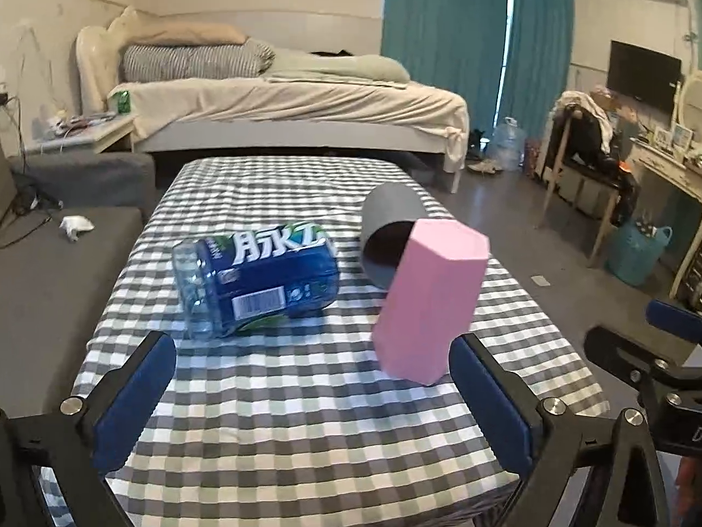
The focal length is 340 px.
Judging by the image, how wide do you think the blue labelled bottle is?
0.061 metres
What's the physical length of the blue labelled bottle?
0.108 metres
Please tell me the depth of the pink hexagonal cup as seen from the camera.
0.177 metres
